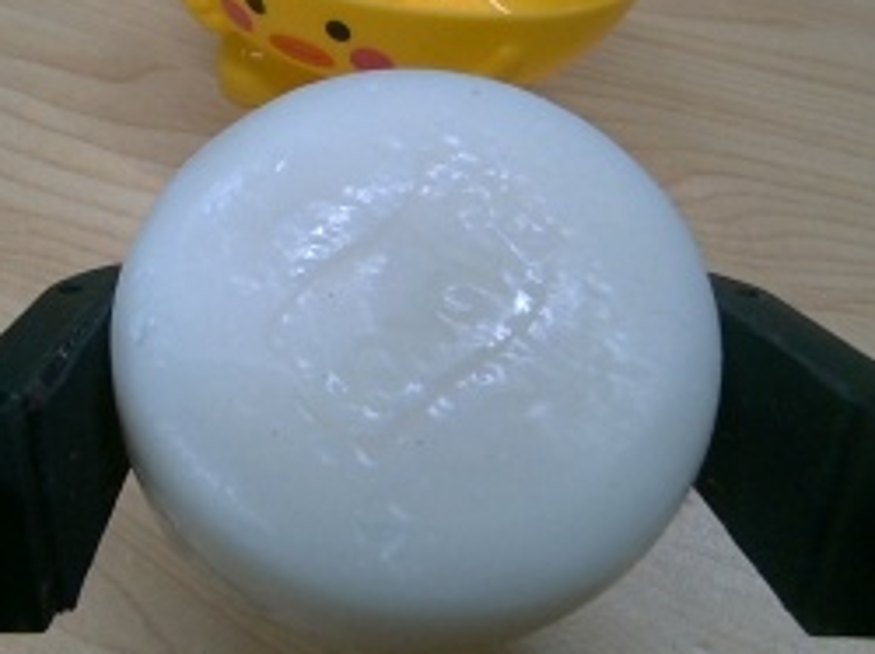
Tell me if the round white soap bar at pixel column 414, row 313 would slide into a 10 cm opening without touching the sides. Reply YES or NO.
YES
